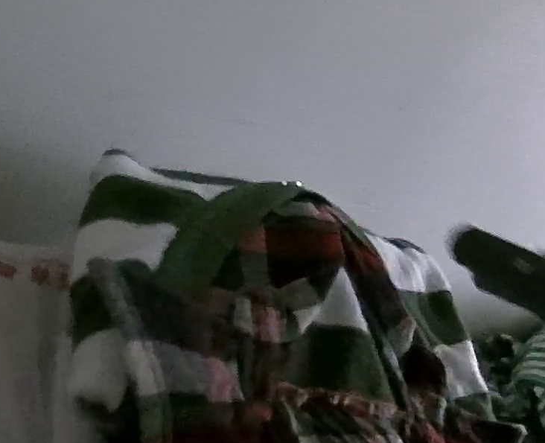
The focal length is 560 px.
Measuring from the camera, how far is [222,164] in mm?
345

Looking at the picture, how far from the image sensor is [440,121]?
1.296ft

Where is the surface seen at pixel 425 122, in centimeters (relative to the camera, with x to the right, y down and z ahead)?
(11.1, -7.3, 39.0)

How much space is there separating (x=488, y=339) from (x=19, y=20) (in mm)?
556

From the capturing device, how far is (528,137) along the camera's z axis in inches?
17.36

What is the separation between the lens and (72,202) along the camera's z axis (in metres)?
0.318

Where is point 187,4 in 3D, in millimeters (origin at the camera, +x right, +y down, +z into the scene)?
(-43, -119, 282)

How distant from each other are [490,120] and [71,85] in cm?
30.9

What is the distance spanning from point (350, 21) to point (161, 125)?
130 millimetres

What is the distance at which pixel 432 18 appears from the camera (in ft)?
1.124

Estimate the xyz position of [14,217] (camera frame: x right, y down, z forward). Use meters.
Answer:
(-0.152, -0.006, 0.306)

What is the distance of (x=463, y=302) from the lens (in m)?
0.536

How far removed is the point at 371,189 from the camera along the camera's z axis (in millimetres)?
406

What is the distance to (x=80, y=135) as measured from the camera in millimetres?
298

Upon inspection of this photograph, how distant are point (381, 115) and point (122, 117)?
17.3 cm

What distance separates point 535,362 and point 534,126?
264mm

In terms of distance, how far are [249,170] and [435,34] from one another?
0.157m

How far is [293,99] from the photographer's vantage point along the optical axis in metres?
0.340
